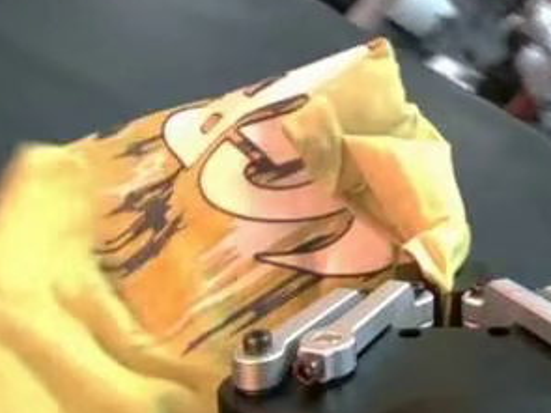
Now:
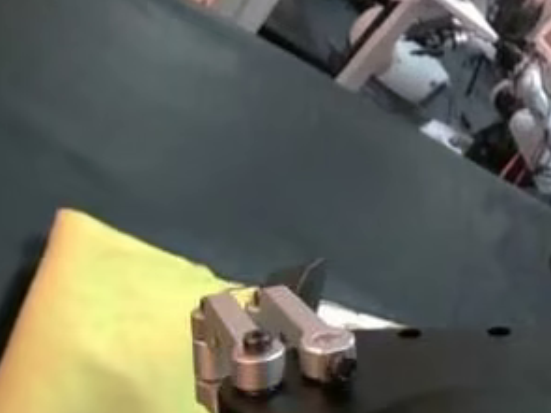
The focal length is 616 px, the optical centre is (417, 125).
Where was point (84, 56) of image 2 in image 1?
[155, 30]
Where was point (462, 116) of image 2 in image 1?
[466, 49]
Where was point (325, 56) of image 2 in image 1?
out of view
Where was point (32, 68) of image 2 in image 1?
[114, 46]
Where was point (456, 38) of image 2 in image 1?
out of view
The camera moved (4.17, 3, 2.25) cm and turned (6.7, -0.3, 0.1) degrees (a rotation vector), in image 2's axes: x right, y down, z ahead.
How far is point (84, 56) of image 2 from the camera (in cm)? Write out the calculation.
Match in image 1: (155, 30)
Lens distortion: small
With the camera's turn undone = (155, 30) rotated by (-6.7, 0.3, -0.1) degrees = (162, 103)
Shift in x = 162 - 84 = 78 px
Pixels from centre = 162 - 417 = -255 px
Depth = (focal length * move right - pixels from centre * move ahead) / shift = (616 * 4.17 - (-255) * 2.25) / 78 = (2568.72 - (-573.75)) / 78 = 3142.47 / 78 = 40.3 cm
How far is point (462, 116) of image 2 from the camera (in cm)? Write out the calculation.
Match in image 1: (466, 49)
Lens distortion: small
With the camera's turn undone = (466, 49) rotated by (-6.7, 0.3, -0.1) degrees = (469, 121)
Shift in x = 469 - 462 = 7 px, too small to triangulate
Depth by eye ~ 390.7 cm
